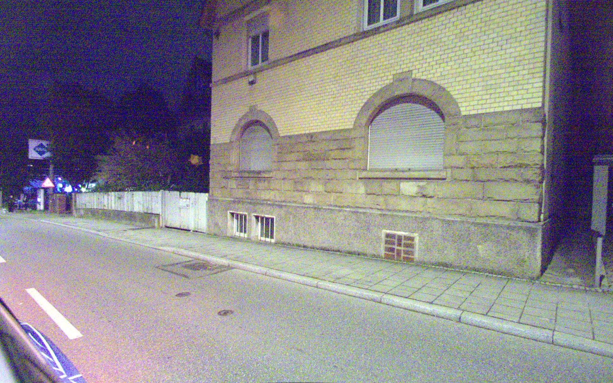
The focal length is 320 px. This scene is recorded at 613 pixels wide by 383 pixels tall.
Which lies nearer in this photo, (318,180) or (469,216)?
(469,216)

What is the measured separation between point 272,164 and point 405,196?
389cm

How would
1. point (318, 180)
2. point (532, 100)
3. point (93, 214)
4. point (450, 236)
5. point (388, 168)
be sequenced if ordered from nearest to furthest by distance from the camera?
1. point (532, 100)
2. point (450, 236)
3. point (388, 168)
4. point (318, 180)
5. point (93, 214)

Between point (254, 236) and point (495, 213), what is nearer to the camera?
point (495, 213)

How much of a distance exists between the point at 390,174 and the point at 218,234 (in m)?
6.30

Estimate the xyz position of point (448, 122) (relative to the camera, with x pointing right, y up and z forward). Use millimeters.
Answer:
(2706, 1221, 5867)

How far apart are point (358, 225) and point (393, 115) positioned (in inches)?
95.5

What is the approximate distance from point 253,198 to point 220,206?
1631 millimetres

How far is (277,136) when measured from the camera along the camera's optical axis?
882 centimetres

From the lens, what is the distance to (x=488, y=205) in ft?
17.8

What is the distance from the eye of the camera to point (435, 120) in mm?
6199

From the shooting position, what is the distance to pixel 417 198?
6.22 meters

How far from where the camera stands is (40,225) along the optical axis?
57.5 ft

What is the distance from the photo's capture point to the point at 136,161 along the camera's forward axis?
54.4 ft

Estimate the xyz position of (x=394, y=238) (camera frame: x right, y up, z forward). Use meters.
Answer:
(1.86, -0.95, 6.42)

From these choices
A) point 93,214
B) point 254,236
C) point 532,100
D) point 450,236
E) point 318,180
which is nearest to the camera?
point 532,100

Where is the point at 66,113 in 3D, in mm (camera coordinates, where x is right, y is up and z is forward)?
(-20362, 6507, 27597)

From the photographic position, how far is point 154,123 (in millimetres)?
40937

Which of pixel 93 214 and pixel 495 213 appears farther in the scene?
pixel 93 214

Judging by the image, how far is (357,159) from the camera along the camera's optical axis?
277 inches

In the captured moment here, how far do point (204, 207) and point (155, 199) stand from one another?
3594 millimetres

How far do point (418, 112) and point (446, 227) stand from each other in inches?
90.4

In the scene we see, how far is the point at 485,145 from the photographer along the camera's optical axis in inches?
214
